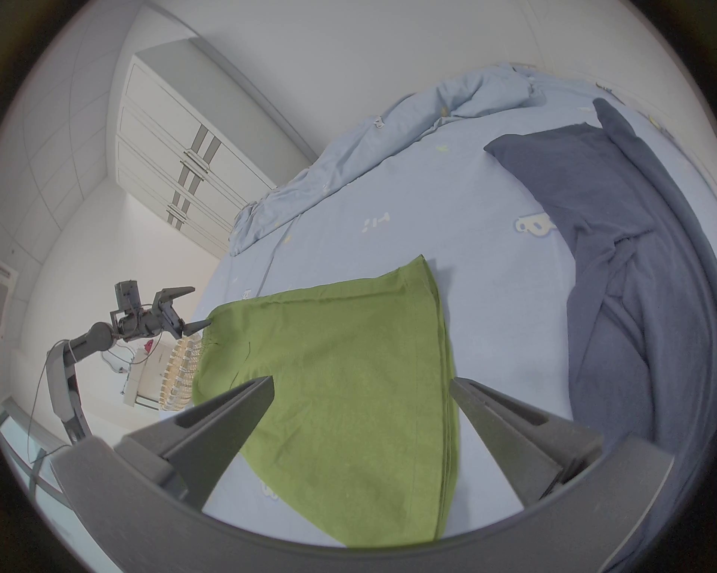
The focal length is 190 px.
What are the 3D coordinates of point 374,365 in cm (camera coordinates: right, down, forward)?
(1.6, 7.3, 17.1)

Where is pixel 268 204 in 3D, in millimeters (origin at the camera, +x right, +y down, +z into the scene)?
(-383, -348, 745)

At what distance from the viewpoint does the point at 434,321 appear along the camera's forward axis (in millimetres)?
163

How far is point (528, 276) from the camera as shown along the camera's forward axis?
0.446ft

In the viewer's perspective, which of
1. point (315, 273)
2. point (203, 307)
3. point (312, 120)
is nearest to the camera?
point (315, 273)

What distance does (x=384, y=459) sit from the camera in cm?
11.7

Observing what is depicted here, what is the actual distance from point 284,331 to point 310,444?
152mm

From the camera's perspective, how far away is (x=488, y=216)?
0.621ft

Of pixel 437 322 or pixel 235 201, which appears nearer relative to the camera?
pixel 437 322

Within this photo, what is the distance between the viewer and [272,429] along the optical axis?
17.5 cm

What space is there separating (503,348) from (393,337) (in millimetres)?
95

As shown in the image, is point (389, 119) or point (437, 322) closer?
point (437, 322)

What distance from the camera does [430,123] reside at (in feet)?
1.255

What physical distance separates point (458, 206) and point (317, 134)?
1.515 meters

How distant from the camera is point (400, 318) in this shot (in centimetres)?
18.1

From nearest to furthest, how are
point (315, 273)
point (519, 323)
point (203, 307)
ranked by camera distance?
point (519, 323) → point (315, 273) → point (203, 307)

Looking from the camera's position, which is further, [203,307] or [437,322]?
[203,307]

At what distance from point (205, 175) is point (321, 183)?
123.7 centimetres

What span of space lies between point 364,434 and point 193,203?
6.787 ft

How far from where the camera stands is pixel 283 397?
197 millimetres

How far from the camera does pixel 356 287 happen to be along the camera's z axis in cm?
22.6

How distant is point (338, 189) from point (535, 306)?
19.97 inches

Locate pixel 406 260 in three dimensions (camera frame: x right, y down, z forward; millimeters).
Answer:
(58, -32, 229)
